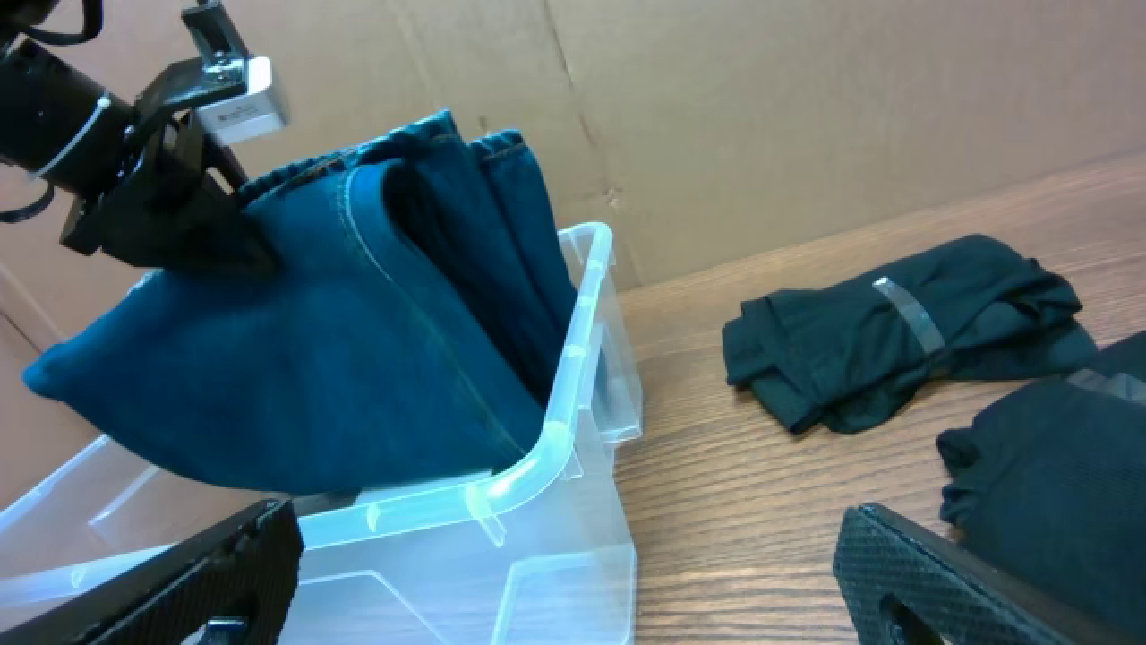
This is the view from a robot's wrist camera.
Operator: Before the grasp: does the jeans @ [319, 378] fit within a 0.27 m grip aperture?
Robot: yes
Operator: Need to know how long the jeans @ [319, 378] is before moving on.
Robot: 0.292 m
Operator: distance camera the jeans @ [319, 378]
Robot: 0.331 m
